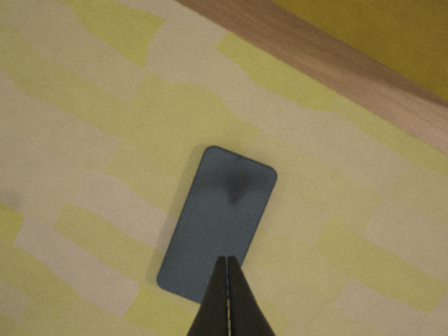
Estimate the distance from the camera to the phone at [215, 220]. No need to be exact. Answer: 0.27 metres
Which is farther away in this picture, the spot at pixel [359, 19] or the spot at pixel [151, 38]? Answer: the spot at pixel [359, 19]
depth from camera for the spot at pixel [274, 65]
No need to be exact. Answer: 0.26 metres
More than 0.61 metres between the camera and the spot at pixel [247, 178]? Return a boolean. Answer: false
